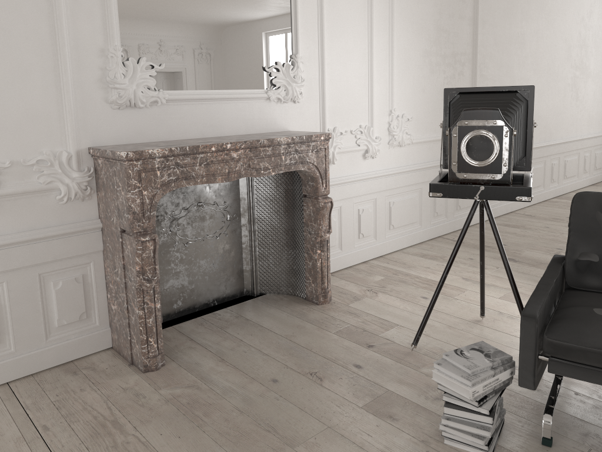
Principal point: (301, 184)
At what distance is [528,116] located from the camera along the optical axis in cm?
298

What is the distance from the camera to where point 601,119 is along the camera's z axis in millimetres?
8294

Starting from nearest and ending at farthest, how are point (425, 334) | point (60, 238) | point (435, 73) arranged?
1. point (60, 238)
2. point (425, 334)
3. point (435, 73)

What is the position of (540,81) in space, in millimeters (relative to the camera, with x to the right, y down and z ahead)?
(3106, -1332, 6739)

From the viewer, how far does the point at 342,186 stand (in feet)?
14.5

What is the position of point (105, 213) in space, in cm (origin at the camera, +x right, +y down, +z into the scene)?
(-113, 17, 300)

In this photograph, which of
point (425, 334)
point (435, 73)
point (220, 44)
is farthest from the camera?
point (435, 73)

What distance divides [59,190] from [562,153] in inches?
267

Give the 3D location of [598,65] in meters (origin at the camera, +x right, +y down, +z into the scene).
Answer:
(4.56, -1.82, 7.98)

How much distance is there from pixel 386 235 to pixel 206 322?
2.06m

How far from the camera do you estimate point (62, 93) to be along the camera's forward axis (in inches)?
113

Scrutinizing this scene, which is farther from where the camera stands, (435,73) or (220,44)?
(435,73)

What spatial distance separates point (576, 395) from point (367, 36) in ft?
10.2

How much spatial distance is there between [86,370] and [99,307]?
365 mm

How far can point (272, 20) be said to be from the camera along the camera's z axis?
379 cm

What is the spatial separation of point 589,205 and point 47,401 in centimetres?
295

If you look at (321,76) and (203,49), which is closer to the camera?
(203,49)

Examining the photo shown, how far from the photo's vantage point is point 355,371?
113 inches

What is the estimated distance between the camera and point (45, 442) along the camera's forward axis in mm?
2330

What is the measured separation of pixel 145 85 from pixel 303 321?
6.03 ft

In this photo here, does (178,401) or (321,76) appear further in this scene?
(321,76)

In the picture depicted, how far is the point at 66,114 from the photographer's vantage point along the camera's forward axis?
2891 millimetres

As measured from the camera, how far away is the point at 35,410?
8.44 feet
